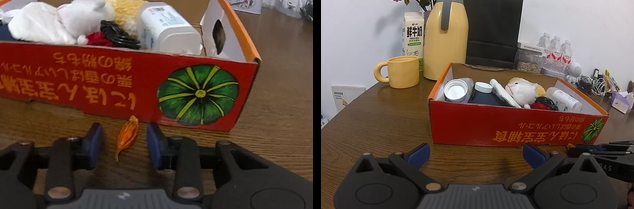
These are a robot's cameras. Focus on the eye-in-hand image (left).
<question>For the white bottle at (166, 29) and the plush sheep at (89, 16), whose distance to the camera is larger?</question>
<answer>The plush sheep</answer>
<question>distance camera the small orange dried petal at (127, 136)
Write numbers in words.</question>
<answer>Sixteen centimetres</answer>
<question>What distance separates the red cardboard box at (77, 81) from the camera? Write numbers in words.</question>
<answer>Seventeen centimetres</answer>
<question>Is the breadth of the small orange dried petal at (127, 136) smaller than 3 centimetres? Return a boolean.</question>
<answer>True</answer>
